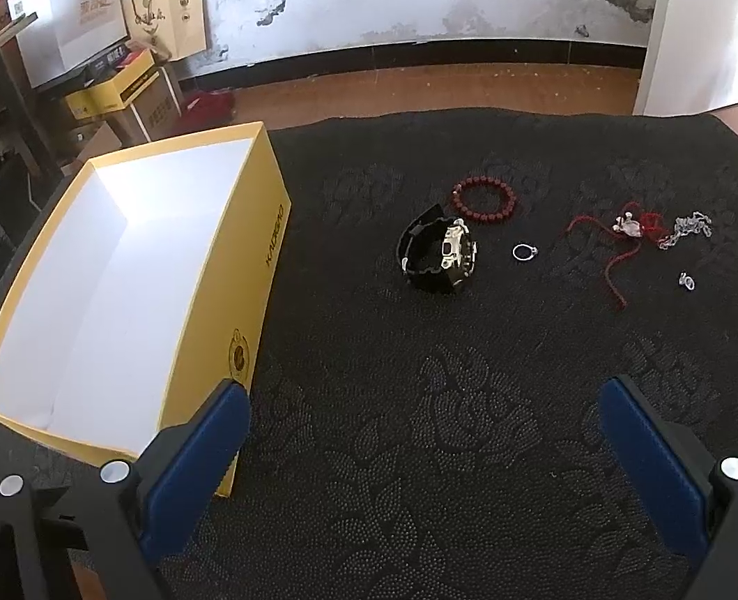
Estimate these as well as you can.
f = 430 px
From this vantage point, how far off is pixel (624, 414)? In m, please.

Pixel (624, 414) sits about 0.090m away.

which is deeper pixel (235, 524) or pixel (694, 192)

Pixel (694, 192) is deeper.

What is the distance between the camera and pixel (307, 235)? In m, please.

0.427m or so.

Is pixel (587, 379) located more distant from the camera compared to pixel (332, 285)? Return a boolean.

False

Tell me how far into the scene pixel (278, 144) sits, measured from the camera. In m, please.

Roughly 0.535m from the viewpoint.

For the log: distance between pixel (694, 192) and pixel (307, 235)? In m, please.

About 0.445m, straight-line.

